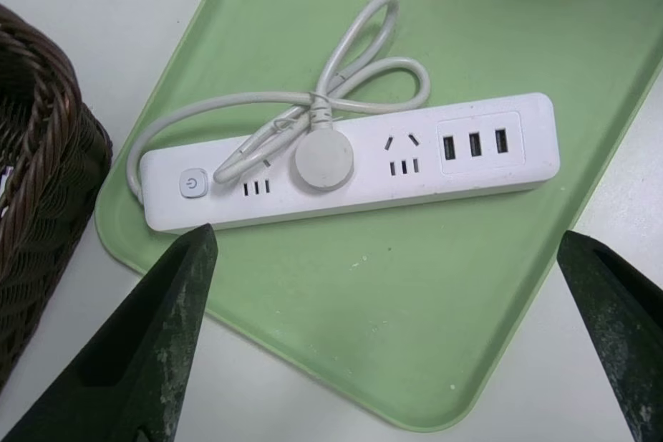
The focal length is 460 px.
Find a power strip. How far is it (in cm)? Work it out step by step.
Pixel: (470, 149)
Endpoints: (143, 195), (556, 137)
Span in the image = sqrt((556 - 143)**2 + (195 - 137)**2) = 417 px
True span ~ 23.7 cm
Distance from the camera = focal length * true span / span in the image = 460 * 23.7 / 417 = 26.1 cm
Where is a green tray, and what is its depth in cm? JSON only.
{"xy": [381, 296], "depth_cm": 28.6}
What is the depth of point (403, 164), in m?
0.256
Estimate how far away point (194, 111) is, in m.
0.270
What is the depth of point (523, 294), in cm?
27.5
